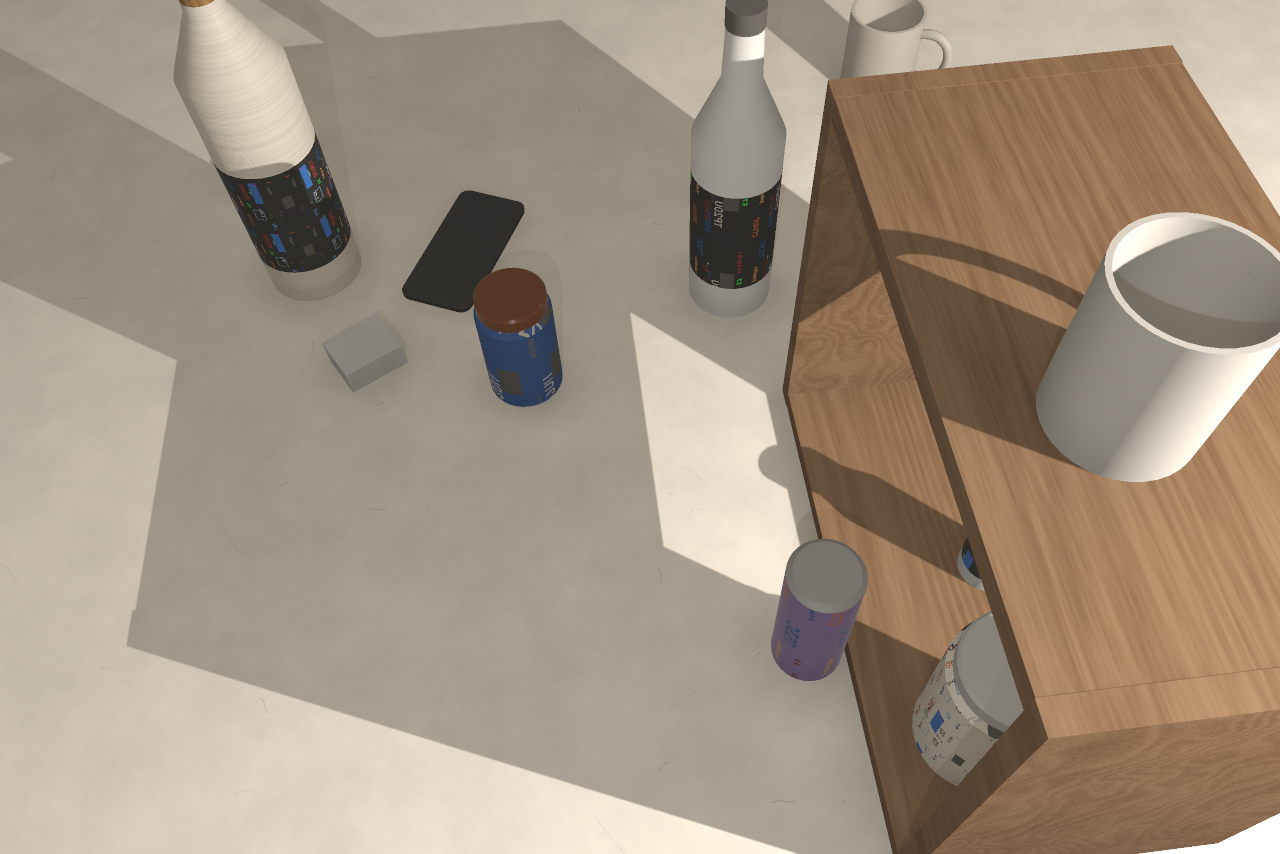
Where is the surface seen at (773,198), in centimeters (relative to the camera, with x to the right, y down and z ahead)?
(11.0, -18.9, 85.0)

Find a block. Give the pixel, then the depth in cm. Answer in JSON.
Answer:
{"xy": [365, 352], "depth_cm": 91.2}

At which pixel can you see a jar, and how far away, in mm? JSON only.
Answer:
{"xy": [518, 336], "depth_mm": 822}

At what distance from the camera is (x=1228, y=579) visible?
0.445 meters

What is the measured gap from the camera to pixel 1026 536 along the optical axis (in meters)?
0.459

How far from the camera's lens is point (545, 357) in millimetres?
858

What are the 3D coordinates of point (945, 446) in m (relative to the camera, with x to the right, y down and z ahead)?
(0.147, 0.009, 0.494)

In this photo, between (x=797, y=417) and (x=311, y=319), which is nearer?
(x=797, y=417)

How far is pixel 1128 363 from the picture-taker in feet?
1.371

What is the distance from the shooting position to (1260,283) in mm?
430

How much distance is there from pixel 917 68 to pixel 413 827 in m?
0.925

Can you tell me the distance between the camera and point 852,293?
782 millimetres

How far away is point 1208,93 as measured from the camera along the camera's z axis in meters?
1.105

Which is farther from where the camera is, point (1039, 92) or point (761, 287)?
point (761, 287)

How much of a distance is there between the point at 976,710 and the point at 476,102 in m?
0.834

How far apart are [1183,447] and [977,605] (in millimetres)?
348

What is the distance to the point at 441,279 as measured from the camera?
98.1 centimetres

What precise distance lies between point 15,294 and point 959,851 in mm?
963
